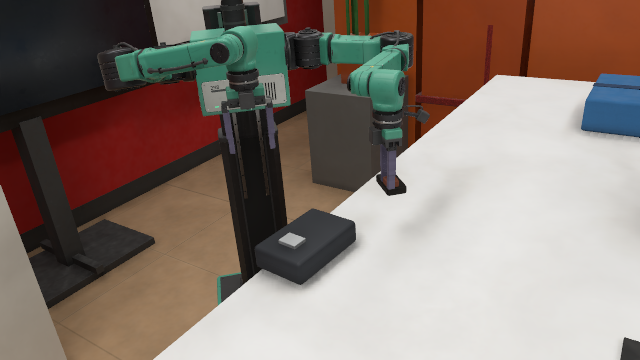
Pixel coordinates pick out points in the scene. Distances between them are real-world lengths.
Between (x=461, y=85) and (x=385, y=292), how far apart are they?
2.234 meters

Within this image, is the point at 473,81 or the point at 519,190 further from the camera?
the point at 473,81

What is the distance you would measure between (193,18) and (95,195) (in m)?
1.257

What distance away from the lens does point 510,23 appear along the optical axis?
8.962 ft

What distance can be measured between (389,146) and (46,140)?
1847 mm

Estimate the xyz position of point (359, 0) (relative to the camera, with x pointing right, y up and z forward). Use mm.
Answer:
(249, 1130, 3166)

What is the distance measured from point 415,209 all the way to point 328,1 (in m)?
2.951

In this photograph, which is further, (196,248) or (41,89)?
(196,248)

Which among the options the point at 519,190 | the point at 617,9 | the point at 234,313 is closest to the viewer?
the point at 234,313

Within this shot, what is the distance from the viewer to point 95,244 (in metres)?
2.700

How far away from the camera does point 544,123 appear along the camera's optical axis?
6.211ft

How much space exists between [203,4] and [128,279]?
5.930ft

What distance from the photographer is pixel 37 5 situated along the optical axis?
214.0 centimetres

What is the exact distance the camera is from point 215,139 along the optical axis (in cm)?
378.6

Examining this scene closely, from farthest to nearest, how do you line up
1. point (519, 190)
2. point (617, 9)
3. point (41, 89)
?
point (617, 9), point (41, 89), point (519, 190)

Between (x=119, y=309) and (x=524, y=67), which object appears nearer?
(x=119, y=309)

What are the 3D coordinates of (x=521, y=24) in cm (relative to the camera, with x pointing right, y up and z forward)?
(108.3, 83.6, 270.3)

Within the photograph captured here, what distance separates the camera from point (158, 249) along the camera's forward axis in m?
2.686

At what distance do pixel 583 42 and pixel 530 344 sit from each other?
217.8cm

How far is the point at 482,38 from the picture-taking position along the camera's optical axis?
9.331ft

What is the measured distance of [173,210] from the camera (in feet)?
10.100

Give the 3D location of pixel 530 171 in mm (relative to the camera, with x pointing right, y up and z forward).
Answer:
(642, 26, 1534)

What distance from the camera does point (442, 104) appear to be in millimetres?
3125
